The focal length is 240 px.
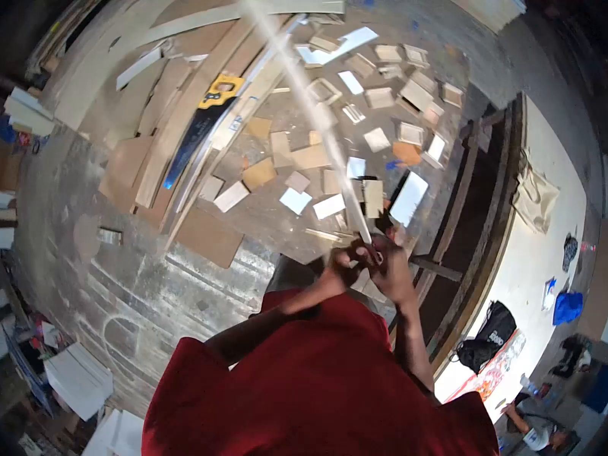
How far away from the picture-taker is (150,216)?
4.113 feet

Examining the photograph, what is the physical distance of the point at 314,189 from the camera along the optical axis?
26.36 inches

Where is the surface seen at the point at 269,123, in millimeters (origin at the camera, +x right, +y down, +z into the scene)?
(-104, -314, 656)

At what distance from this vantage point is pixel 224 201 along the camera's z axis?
0.649 meters

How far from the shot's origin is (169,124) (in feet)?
1.912

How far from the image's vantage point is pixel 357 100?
0.665 m

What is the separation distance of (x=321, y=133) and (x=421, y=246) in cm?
107.1

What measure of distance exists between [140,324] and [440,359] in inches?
71.20

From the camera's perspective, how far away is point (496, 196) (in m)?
0.888

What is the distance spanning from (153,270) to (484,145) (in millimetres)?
2393

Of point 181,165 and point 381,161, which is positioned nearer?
point 181,165

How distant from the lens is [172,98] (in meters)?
0.581

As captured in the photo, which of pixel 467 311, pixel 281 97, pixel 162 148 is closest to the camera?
pixel 162 148

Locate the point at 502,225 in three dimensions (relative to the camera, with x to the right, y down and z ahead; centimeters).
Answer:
(87.6, -1.0, 76.4)

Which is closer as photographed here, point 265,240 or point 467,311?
point 265,240

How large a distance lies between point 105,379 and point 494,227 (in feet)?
8.835

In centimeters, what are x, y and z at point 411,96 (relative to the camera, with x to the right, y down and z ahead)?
(35.4, -43.3, 62.8)

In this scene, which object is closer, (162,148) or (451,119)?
(162,148)

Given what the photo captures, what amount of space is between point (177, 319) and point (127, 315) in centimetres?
39.9

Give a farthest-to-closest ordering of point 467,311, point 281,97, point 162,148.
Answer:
point 467,311
point 281,97
point 162,148

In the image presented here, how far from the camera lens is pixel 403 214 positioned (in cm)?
66.5

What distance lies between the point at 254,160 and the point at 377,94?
0.454m

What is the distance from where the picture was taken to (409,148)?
0.675m
